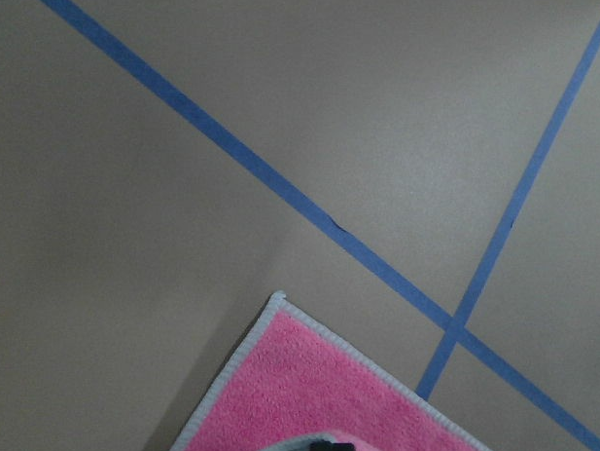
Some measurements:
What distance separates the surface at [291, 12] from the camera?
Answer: 0.267 m.
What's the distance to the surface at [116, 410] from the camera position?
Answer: 0.210 m.
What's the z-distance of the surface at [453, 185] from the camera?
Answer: 0.290 m.
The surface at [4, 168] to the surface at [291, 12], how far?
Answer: 0.175 m.
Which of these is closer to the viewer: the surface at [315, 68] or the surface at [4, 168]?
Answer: The surface at [4, 168].
